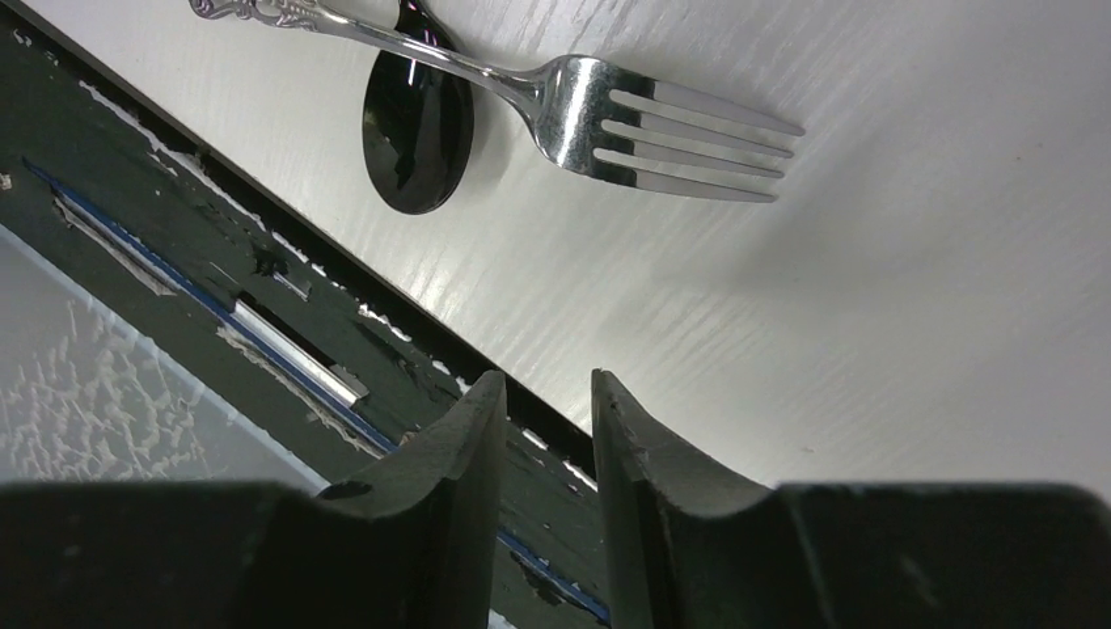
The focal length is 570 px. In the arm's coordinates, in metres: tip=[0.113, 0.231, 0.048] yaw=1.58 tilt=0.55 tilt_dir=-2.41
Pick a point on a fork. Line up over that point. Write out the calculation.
Fork: pixel (611, 118)
Where the gripper would land: (597, 311)
Gap right in the image ≈ 0.007 m
Gap up in the image ≈ 0.062 m
Image right, in the arm's axes = (cos(yaw), sin(yaw)) = (cos(1.58), sin(1.58)) = (-0.009, 1.000)
Image up, in the arm's axes = (-sin(yaw), cos(yaw)) = (-1.000, -0.009)
Move = gap right · image right + gap up · image up = 0.007 · (-0.009, 1.000) + 0.062 · (-1.000, -0.009) = (-0.062, 0.006) m
New position = tip + move = (0.113, 0.231) + (-0.062, 0.006) = (0.051, 0.237) m
Distance to move = √((-0.062)² + 0.006²) = 0.062 m
Lined up to begin with (within 0.02 m)? 0.062 ≥ 0.02, so no
